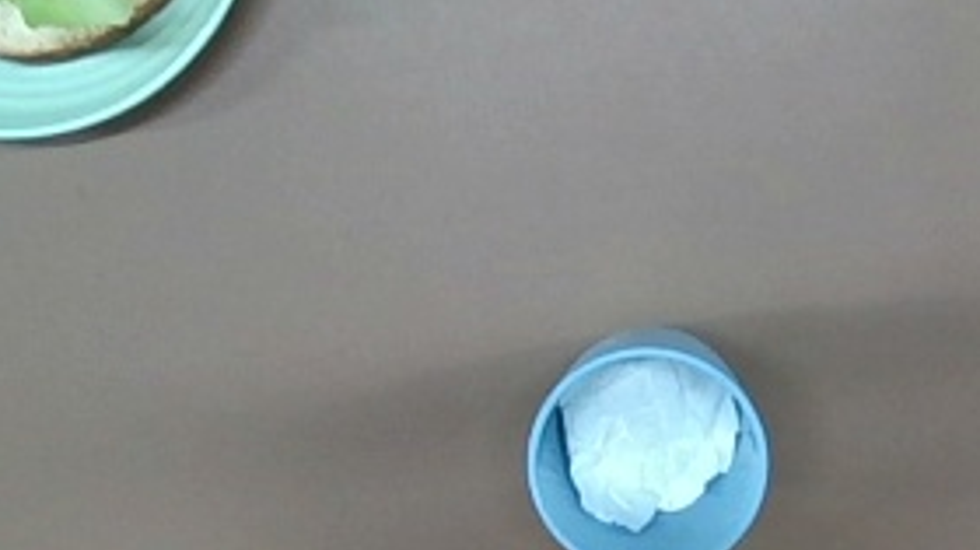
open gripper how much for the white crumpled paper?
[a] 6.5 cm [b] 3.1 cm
[a]

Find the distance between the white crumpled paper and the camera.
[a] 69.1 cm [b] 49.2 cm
[b]

